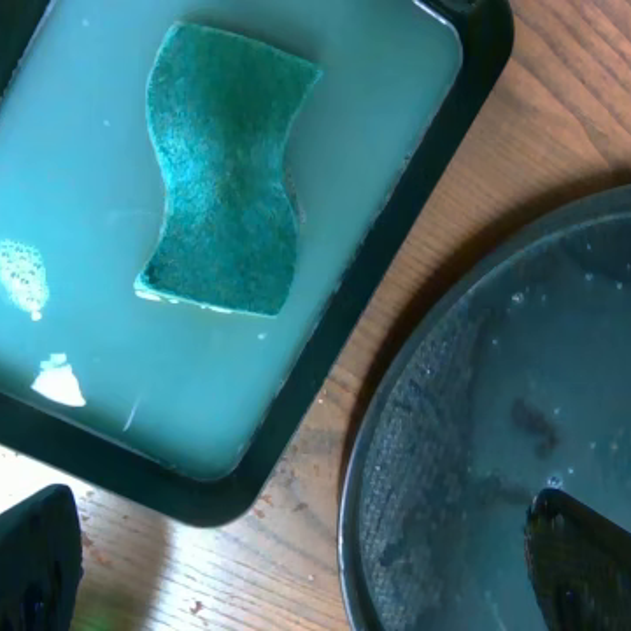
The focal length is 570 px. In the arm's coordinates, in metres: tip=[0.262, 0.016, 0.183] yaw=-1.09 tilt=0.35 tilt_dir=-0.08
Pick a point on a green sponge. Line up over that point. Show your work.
Green sponge: pixel (226, 85)
Going straight down, the gripper lands at: (228, 323)
Offset right in the image ≈ -0.001 m
Offset up in the image ≈ 0.106 m
Image right, in the arm's axes = (cos(yaw), sin(yaw)) = (cos(-1.09), sin(-1.09)) = (0.462, -0.887)
Image up, in the arm's axes = (-sin(yaw), cos(yaw)) = (0.887, 0.462)
Move = offset right × image right + offset up × image up = -0.001 × (0.462, -0.887) + 0.106 × (0.887, 0.462) = (0.094, 0.050) m
Target = tip + move = (0.262, 0.016) + (0.094, 0.050) = (0.356, 0.066) m
Distance to move = √(0.094² + 0.050²) = 0.106 m
Lined up before the move (within 0.02 m)? 0.106 ≥ 0.02, so no
